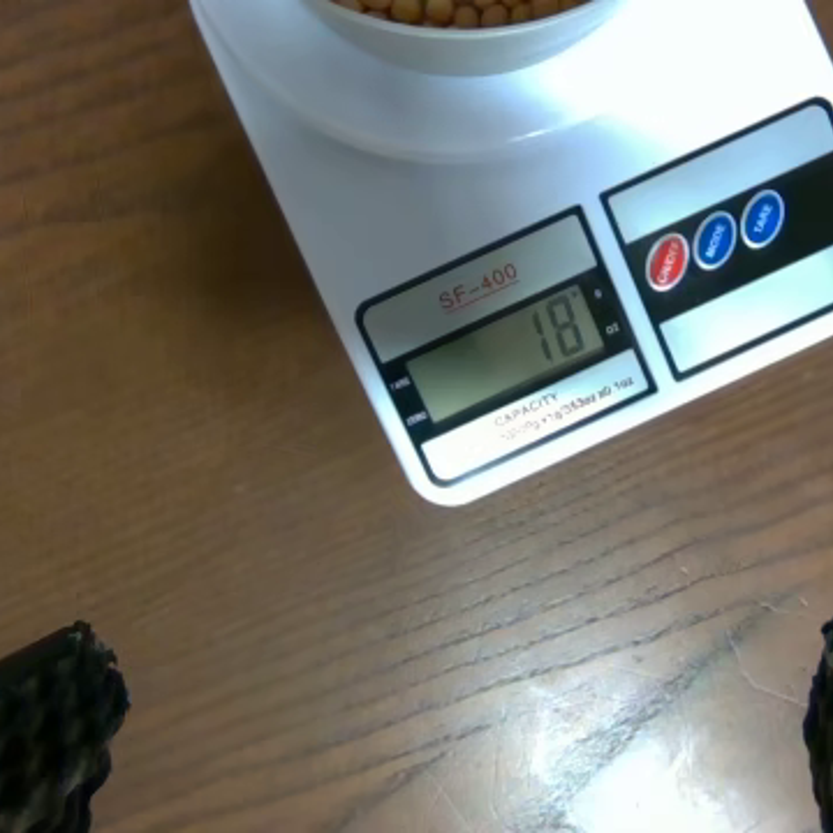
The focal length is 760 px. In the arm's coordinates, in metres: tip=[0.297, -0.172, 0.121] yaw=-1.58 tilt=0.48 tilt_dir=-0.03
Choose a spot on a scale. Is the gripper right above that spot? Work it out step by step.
Scale: pixel (591, 223)
Spot straight below the gripper: (460, 539)
Offset right in the image: about 0.033 m
Offset up in the image: about 0.088 m
Image right, in the arm's axes = (cos(yaw), sin(yaw)) = (cos(-1.58), sin(-1.58)) = (-0.009, -1.000)
Image up, in the arm's axes = (-sin(yaw), cos(yaw)) = (1.000, -0.009)
Move = offset right * image right + offset up * image up = 0.033 * (-0.009, -1.000) + 0.088 * (1.000, -0.009) = (0.088, -0.034) m
New position = tip + move = (0.297, -0.172) + (0.088, -0.034) = (0.385, -0.206) m
Length of the move = sqrt(0.088^2 + (-0.034)^2) = 0.094 m
Lined up (within 0.02 m)? 0.094 >= 0.02, so no
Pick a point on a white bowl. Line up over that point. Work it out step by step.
White bowl: pixel (507, 47)
Spot straight below the gripper: (460, 539)
Offset right in the image: about 0.007 m
Offset up in the image: about 0.109 m
Image right, in the arm's axes = (cos(yaw), sin(yaw)) = (cos(-1.58), sin(-1.58)) = (-0.009, -1.000)
Image up, in the arm's axes = (-sin(yaw), cos(yaw)) = (1.000, -0.009)
Move = offset right * image right + offset up * image up = 0.007 * (-0.009, -1.000) + 0.109 * (1.000, -0.009) = (0.109, -0.008) m
New position = tip + move = (0.297, -0.172) + (0.109, -0.008) = (0.406, -0.180) m
Length of the move = sqrt(0.109^2 + (-0.008)^2) = 0.109 m
Already lined up (within 0.02 m)? 0.109 >= 0.02, so no
